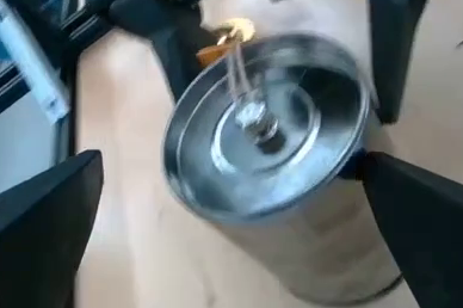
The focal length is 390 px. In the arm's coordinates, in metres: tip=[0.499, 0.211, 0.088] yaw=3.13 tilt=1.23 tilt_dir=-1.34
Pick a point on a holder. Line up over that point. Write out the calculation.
Holder: pixel (269, 158)
Where the gripper would land: (255, 184)
Gap right in the picture ≈ 0.005 m
Gap up in the picture ≈ 0.008 m
Picture right, in the arm's axes = (cos(yaw), sin(yaw)) = (cos(3.13), sin(3.13)) = (-1.000, 0.012)
Picture up, in the arm's axes = (-sin(yaw), cos(yaw)) = (-0.012, -1.000)
Move = gap right × picture right + gap up × picture up = 0.005 × (-1.000, 0.012) + 0.008 × (-0.012, -1.000) = (-0.005, -0.008) m
Target = tip + move = (0.499, 0.211) + (-0.005, -0.008) = (0.494, 0.203) m
Length of the move = √((-0.005)² + (-0.008)²) = 0.009 m
Lined up to begin with (within 0.02 m)? 0.009 < 0.02, so yes
